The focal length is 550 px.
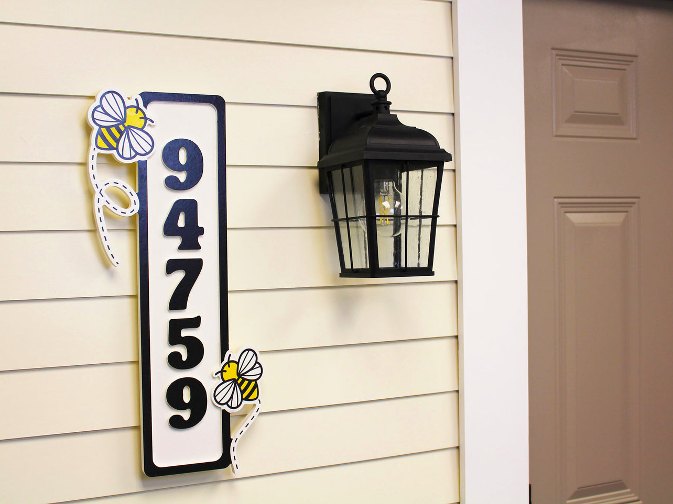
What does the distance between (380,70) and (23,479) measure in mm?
1146

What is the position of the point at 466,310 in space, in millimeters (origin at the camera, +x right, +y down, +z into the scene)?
(313, 140, 1332)

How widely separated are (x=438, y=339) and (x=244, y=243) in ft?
1.73

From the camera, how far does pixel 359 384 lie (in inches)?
50.4

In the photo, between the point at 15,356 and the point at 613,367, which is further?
the point at 613,367

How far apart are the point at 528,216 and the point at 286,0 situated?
2.63 feet

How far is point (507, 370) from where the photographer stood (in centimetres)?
136

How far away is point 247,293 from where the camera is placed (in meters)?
1.21

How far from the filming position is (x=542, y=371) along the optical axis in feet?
4.78

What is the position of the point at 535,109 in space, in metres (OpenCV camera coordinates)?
(0.52, -0.37, 1.45)

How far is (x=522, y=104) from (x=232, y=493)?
113 centimetres

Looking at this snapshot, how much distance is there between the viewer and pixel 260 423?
1211 millimetres

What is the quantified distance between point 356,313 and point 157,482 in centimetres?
55

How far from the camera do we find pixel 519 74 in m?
1.37

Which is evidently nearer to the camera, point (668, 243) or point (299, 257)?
point (299, 257)

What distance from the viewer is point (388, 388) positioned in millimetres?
1303

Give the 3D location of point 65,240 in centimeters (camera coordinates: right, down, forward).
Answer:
(-54, -2, 110)

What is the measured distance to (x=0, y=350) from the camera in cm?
106

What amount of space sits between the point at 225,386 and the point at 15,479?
426 mm

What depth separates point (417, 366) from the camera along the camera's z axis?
1328 millimetres

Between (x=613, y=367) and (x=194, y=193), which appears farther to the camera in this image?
(x=613, y=367)
